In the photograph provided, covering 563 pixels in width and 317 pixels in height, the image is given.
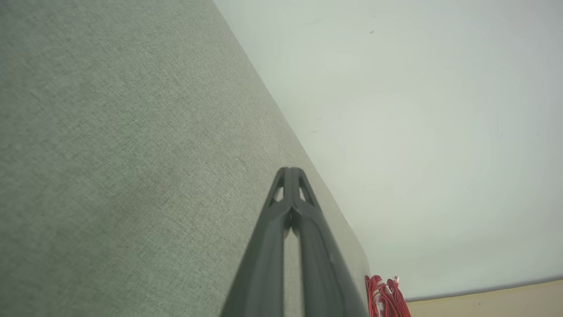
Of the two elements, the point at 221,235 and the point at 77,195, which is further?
the point at 221,235

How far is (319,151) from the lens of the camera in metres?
0.701

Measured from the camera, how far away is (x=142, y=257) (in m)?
0.133

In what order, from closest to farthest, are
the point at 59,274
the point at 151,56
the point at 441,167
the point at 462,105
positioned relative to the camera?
the point at 59,274 < the point at 151,56 < the point at 462,105 < the point at 441,167

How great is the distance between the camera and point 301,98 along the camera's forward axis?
610mm

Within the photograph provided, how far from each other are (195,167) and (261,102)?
0.213m

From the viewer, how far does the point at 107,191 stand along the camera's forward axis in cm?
12.6

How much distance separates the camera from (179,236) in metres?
0.157

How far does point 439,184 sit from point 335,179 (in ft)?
1.171

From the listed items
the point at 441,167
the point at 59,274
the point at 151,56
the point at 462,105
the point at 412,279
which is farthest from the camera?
the point at 412,279

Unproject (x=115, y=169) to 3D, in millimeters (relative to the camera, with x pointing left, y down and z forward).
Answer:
(107, 2, 133)

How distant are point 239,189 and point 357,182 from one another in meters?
0.615

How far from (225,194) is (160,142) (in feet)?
0.243

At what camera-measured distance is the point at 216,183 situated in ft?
0.657

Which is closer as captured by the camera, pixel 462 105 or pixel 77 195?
pixel 77 195

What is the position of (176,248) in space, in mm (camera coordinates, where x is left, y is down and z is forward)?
(77, 60, 152)

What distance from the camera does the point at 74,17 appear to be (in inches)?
5.32

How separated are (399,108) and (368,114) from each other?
3.31 inches

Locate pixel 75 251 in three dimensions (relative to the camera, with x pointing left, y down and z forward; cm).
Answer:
(11.0, 4.5, 10.7)

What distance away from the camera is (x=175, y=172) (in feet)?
0.554

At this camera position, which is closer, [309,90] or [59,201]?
[59,201]

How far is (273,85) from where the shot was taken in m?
0.597

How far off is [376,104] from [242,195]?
1.721ft
